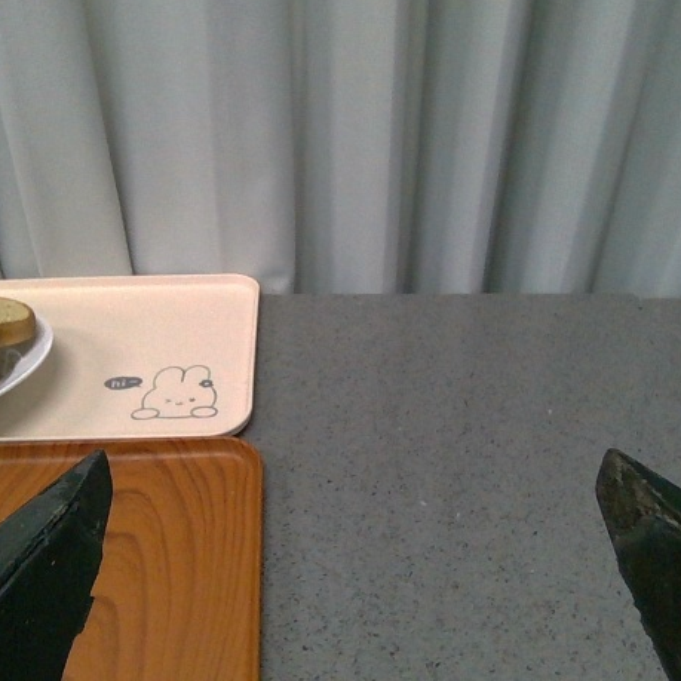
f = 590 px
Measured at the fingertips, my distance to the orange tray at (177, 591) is 11in.
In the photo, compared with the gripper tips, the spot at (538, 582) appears lower.
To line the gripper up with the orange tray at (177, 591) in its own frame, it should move 3in left and 9in down.
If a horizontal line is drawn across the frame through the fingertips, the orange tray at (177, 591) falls below it.
